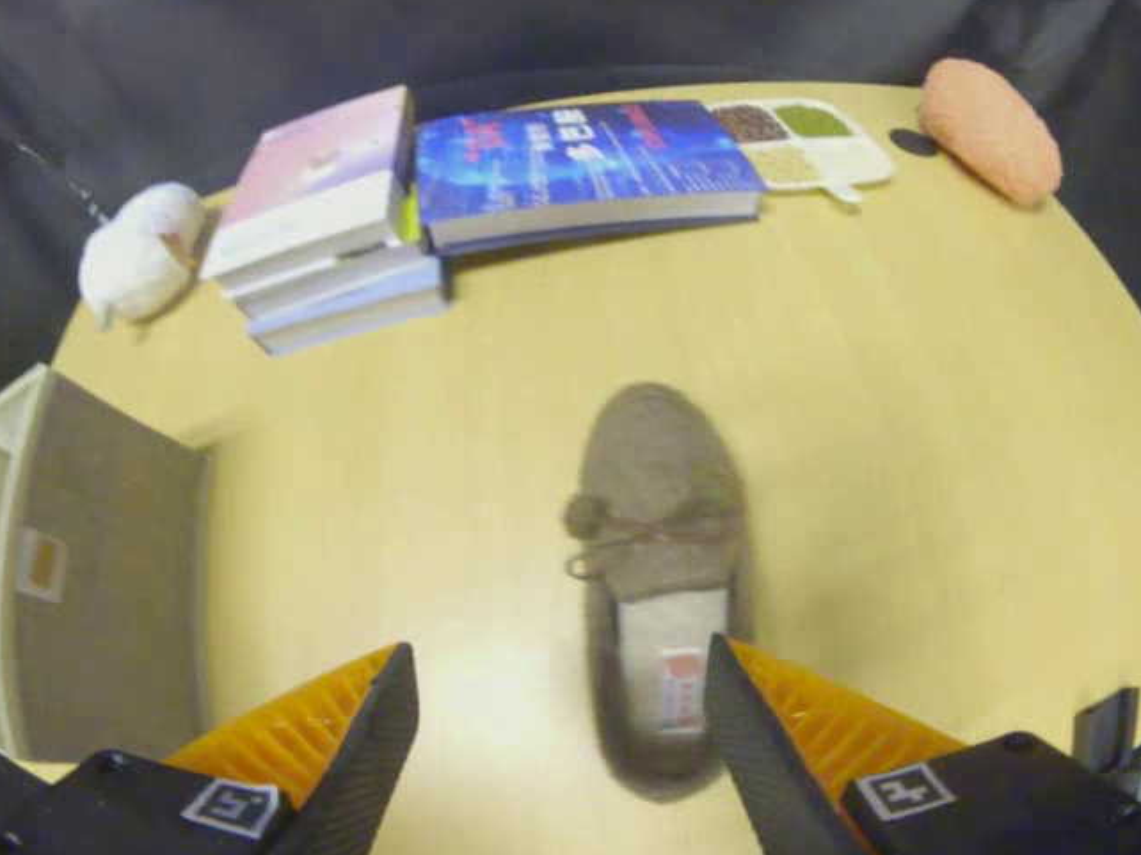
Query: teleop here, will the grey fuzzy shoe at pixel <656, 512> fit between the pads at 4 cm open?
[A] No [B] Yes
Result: A
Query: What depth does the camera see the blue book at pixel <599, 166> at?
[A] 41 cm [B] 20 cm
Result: A
